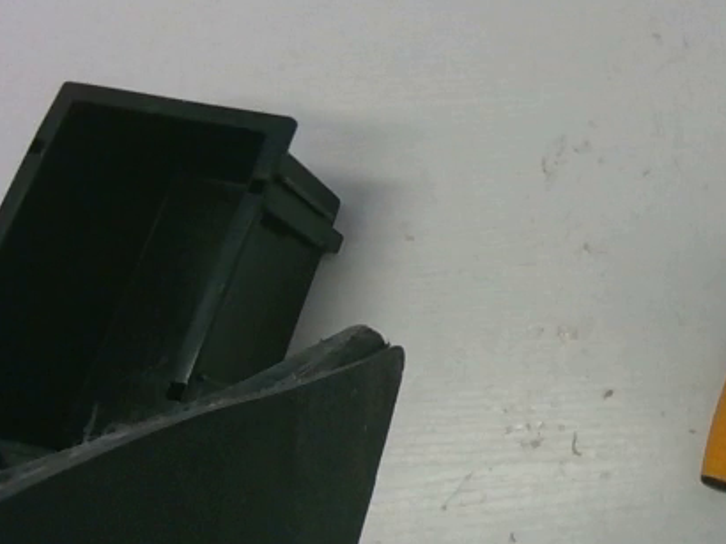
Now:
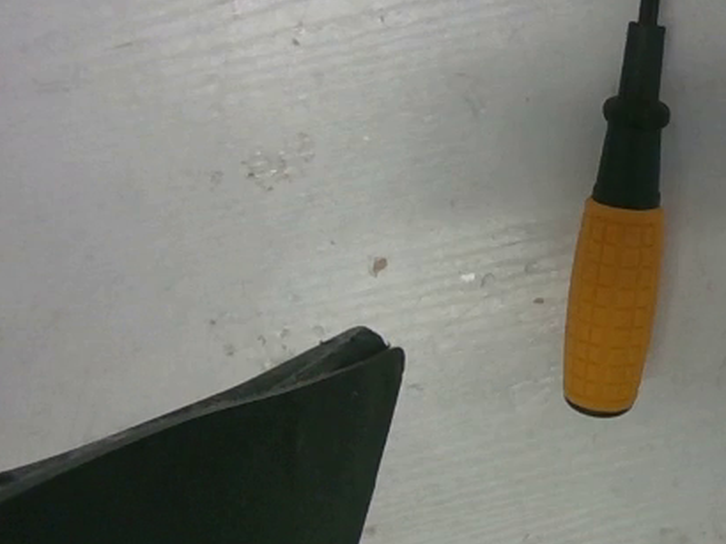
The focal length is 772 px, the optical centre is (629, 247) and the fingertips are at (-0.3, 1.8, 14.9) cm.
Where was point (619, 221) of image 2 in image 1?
out of view
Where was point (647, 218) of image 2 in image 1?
out of view
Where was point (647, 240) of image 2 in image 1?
out of view
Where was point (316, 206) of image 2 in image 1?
[584, 355]
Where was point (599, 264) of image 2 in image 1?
out of view
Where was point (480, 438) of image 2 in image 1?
[636, 520]
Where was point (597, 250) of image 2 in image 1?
out of view
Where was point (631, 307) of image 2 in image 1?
out of view
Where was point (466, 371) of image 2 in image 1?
[640, 470]
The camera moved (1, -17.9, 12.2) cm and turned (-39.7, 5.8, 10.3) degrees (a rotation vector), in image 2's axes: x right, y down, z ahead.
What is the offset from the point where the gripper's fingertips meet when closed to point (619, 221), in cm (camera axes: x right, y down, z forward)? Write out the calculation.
Same point in image 1: out of view, so can't triangulate
Depth by eye ≈ 18.1 cm
Right of the camera = (x − centre x) × depth ÷ focal length = (619 − 629) × 18.1 ÷ 772 = -0.2 cm
Down from the camera = (y − centre y) × depth ÷ focal length = (221 − 247) × 18.1 ÷ 772 = -0.6 cm
From the fingertips = (right, down, depth) − fingertips = (-0.2, -0.6, 18.1) − (-0.3, 1.8, 14.9) = (0.1, -2.4, 3.2) cm
Would closing now pinch that exact spot? no
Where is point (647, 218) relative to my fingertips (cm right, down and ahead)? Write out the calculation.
Same point in image 1: out of view, so can't triangulate
Depth by eye ≈ 18.3 cm
Right of the camera = (x − centre x) × depth ÷ focal length = (647 − 629) × 18.3 ÷ 772 = 0.4 cm
Down from the camera = (y − centre y) × depth ÷ focal length = (218 − 247) × 18.3 ÷ 772 = -0.7 cm
From the fingertips = (right, down, depth) − fingertips = (0.4, -0.7, 18.3) − (-0.3, 1.8, 14.9) = (0.7, -2.5, 3.4) cm
Would closing now pinch that exact spot? no
